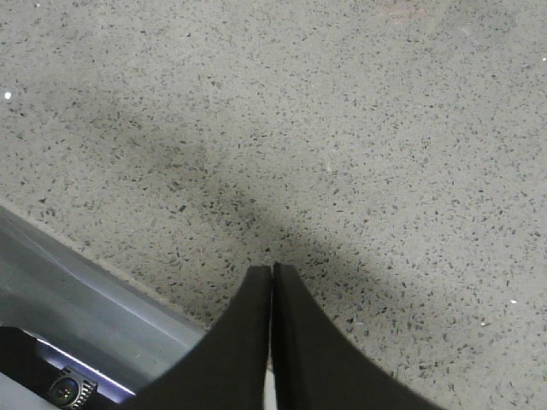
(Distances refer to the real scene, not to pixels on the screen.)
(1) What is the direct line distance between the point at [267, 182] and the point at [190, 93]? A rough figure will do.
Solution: about 7 centimetres
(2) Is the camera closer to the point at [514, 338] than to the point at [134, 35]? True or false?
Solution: true
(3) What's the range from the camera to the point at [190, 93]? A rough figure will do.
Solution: about 24 centimetres
